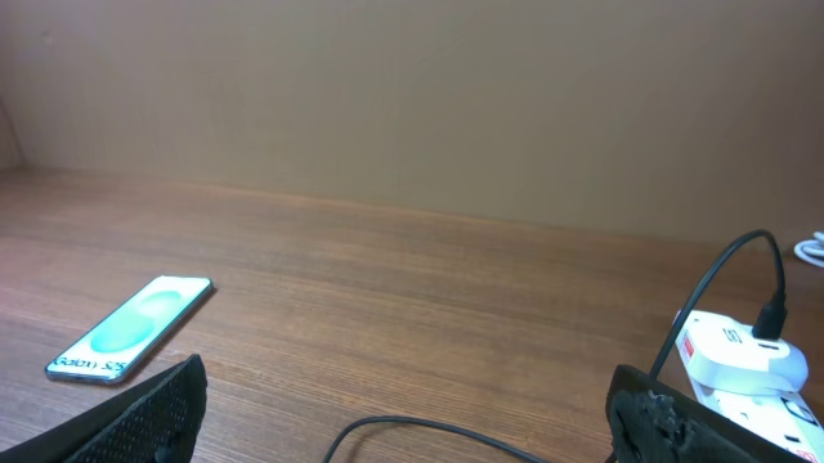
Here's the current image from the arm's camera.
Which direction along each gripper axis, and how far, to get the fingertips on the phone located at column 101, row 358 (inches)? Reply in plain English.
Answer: You'd move 10.1 inches left, 6.6 inches down and 7.7 inches forward.
